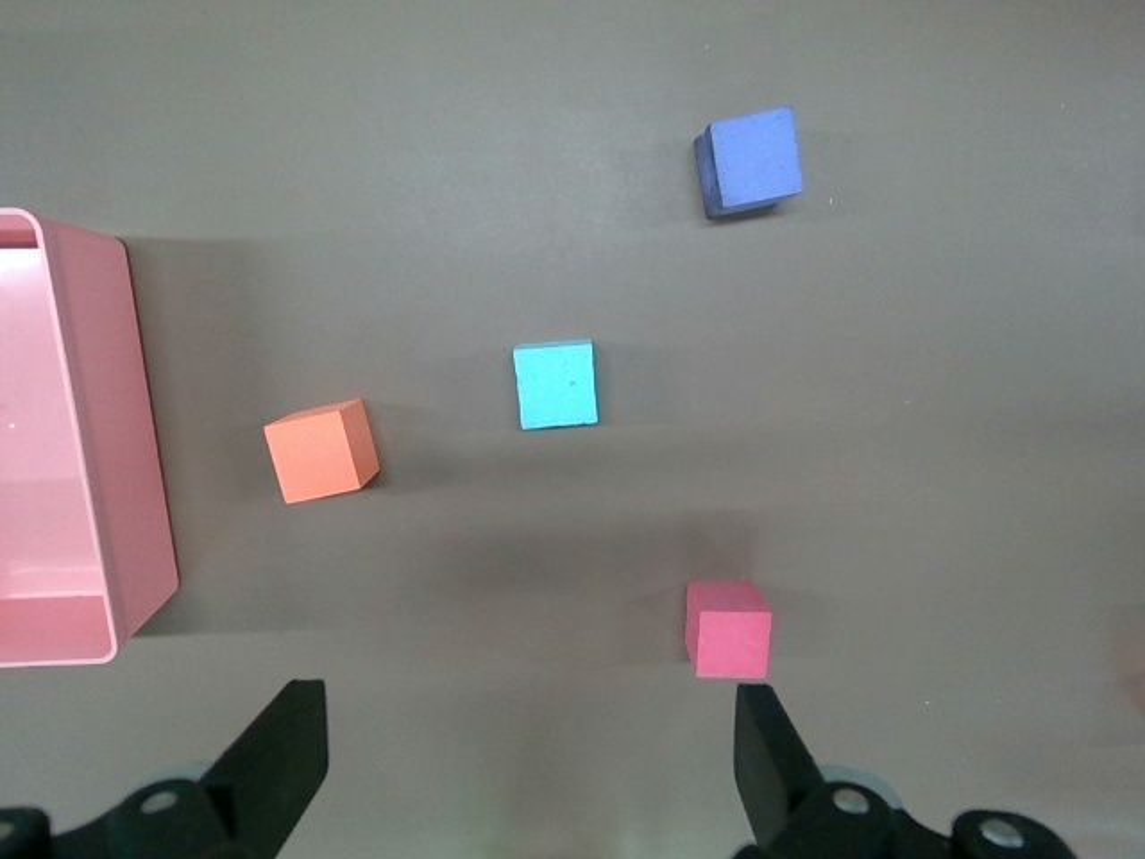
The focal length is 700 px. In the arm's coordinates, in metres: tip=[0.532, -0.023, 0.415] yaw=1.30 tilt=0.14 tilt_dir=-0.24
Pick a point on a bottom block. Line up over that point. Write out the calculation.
Bottom block: at (729, 612)
Spot straight below the gripper: (561, 410)
Offset right in the picture ≈ 0.129 m
Offset up in the picture ≈ -0.166 m
Picture right, in the arm's axes = (cos(yaw), sin(yaw)) = (cos(1.30), sin(1.30)) = (0.267, 0.964)
Picture up, in the arm's axes = (-sin(yaw), cos(yaw)) = (-0.964, 0.267)
Move = offset right · picture right + offset up · picture up = 0.129 · (0.267, 0.964) + (-0.166) · (-0.964, 0.267) = (0.194, 0.080) m
Goal = tip + move = (0.532, -0.023) + (0.194, 0.080) = (0.726, 0.057) m
Distance to move = √(0.194² + 0.080²) = 0.210 m
Lined up before the move (within 0.02 m)? 0.210 ≥ 0.02, so no
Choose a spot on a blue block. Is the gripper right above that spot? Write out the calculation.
Blue block: at (745, 153)
Spot straight below the gripper: (561, 410)
Offset right in the picture ≈ 0.133 m
Offset up in the picture ≈ 0.179 m
Picture right, in the arm's axes = (cos(yaw), sin(yaw)) = (cos(1.30), sin(1.30)) = (0.267, 0.964)
Picture up, in the arm's axes = (-sin(yaw), cos(yaw)) = (-0.964, 0.267)
Move = offset right · picture right + offset up · picture up = 0.133 · (0.267, 0.964) + 0.179 · (-0.964, 0.267) = (-0.137, 0.176) m
Goal = tip + move = (0.532, -0.023) + (-0.137, 0.176) = (0.395, 0.153) m
Distance to move = √((-0.137)² + 0.176²) = 0.223 m
Lined up (within 0.02 m)? 0.223 ≥ 0.02, so no
